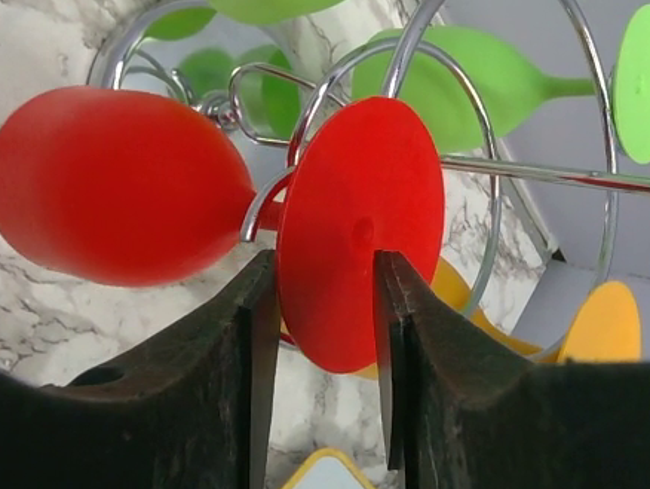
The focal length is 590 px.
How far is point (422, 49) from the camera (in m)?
0.263
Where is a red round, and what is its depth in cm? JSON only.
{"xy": [367, 190], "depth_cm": 15.8}
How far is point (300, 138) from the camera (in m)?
0.237
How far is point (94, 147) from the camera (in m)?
0.191
